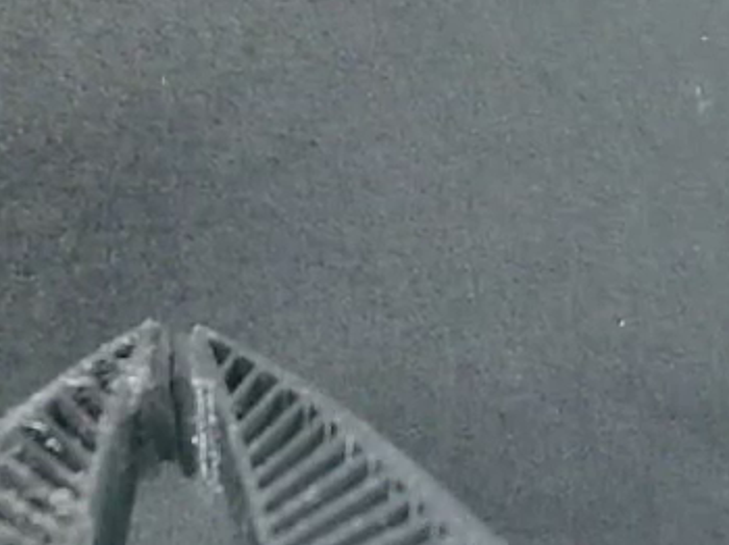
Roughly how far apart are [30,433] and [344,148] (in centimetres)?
15.6

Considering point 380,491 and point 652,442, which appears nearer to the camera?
point 380,491

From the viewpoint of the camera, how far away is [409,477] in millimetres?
104

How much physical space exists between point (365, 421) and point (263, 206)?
0.191ft

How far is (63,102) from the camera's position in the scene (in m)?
0.228

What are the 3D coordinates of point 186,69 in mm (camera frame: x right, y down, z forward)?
(-47, -54, 244)

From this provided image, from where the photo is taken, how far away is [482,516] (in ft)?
0.727

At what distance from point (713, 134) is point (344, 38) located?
116mm

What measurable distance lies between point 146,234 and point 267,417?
115 mm

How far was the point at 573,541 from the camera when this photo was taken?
0.744 ft

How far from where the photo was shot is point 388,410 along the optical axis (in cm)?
22.4

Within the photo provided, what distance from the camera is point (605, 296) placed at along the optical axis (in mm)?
259

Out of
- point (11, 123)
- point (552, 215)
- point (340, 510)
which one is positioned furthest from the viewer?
point (552, 215)

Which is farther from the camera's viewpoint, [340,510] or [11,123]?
[11,123]

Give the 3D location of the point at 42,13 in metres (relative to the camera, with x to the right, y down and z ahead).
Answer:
(-0.083, -0.068, 0.236)

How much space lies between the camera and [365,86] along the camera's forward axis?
26.2 cm

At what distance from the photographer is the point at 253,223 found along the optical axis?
0.761ft

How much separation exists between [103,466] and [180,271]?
0.119 meters

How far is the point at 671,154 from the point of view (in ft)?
0.946

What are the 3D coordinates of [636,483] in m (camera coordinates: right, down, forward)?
(0.064, 0.050, 0.239)

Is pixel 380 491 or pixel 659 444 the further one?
pixel 659 444

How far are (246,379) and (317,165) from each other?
0.130 meters

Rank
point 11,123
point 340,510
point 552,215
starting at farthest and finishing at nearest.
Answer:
point 552,215 → point 11,123 → point 340,510
